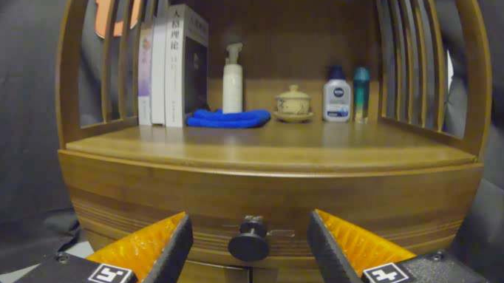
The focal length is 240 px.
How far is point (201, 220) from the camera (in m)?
0.217
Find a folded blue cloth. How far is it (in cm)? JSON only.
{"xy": [227, 118], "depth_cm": 42.7}
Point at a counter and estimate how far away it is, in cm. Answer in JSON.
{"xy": [270, 146], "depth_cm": 29.0}
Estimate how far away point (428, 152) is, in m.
0.232
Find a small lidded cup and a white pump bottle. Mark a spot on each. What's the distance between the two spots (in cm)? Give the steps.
Small lidded cup: pixel (293, 103), depth ≈ 46.8 cm
White pump bottle: pixel (233, 81), depth ≈ 50.7 cm
Gap in the image plane ≈ 13.5 cm
Depth gap = 50.7 - 46.8 = 3.9 cm
Distance = √(gap in the image plane² + depth gap²) = √(13.5² + 3.9²) = 14.1 cm
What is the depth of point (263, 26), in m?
0.529
